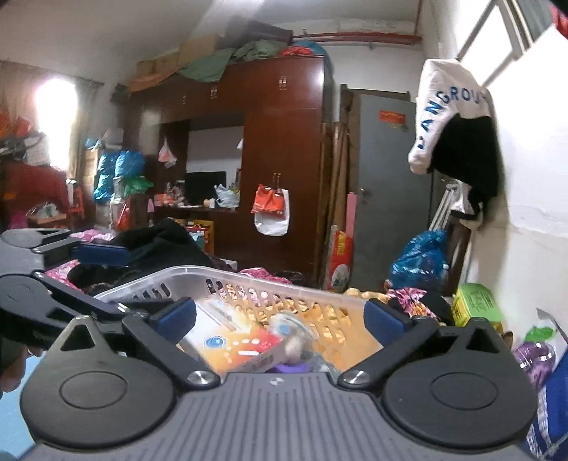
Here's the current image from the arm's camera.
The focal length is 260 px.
**Which sits in front relative to the camera, the point at (395,194) or the point at (147,135)?**
The point at (395,194).

**Can you tell how far the point at (302,234) is from the camera, in feet?**
Around 7.8ft.

**In this image, which is closer: the point at (282,40) or the point at (145,214)?**
The point at (282,40).

**Which has the larger distance to the camera, the point at (238,284) or the point at (162,116)?**
The point at (162,116).

**I'd like to know the distance between the point at (395,194) and the point at (147,135). Use feet.**
Around 9.6ft.

**Straight-line distance, the point at (282,40) to the point at (145,214), in feet?**
Around 8.3ft.

